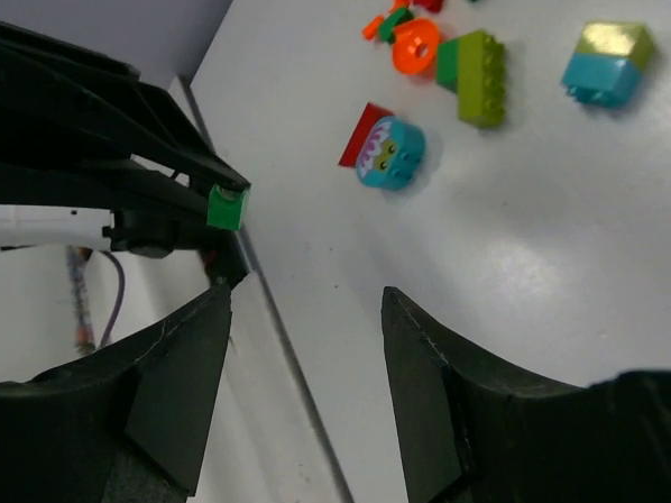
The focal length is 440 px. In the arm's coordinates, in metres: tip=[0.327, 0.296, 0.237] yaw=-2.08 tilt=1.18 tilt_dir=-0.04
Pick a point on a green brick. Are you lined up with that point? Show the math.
Green brick: pixel (448, 53)
Spot straight below the gripper: (554, 287)
Error right in the picture ≈ -0.055 m
Error up in the picture ≈ 0.175 m
Picture right, in the arm's axes = (cos(yaw), sin(yaw)) = (cos(-2.08), sin(-2.08)) = (-0.487, -0.873)
Picture up, in the arm's axes = (-sin(yaw), cos(yaw)) = (0.873, -0.487)
Move = error right × picture right + error up × picture up = -0.055 × (-0.487, -0.873) + 0.175 × (0.873, -0.487) = (0.180, -0.037) m
New position = tip + move = (0.327, 0.296) + (0.180, -0.037) = (0.507, 0.259) m
Distance to move = √(0.180² + (-0.037)²) = 0.184 m
Lined up (within 0.02 m)? 0.184 ≥ 0.02, so no
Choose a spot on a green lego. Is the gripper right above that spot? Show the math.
Green lego: pixel (480, 90)
Spot straight below the gripper: (554, 287)
Error right in the picture ≈ -0.030 m
Error up in the picture ≈ 0.137 m
Picture right, in the arm's axes = (cos(yaw), sin(yaw)) = (cos(-2.08), sin(-2.08)) = (-0.487, -0.873)
Picture up, in the arm's axes = (-sin(yaw), cos(yaw)) = (0.873, -0.487)
Move = error right × picture right + error up × picture up = -0.030 × (-0.487, -0.873) + 0.137 × (0.873, -0.487) = (0.134, -0.041) m
New position = tip + move = (0.327, 0.296) + (0.134, -0.041) = (0.461, 0.255) m
Distance to move = √(0.134² + (-0.041)²) = 0.140 m
Lined up (within 0.02 m)? 0.140 ≥ 0.02, so no
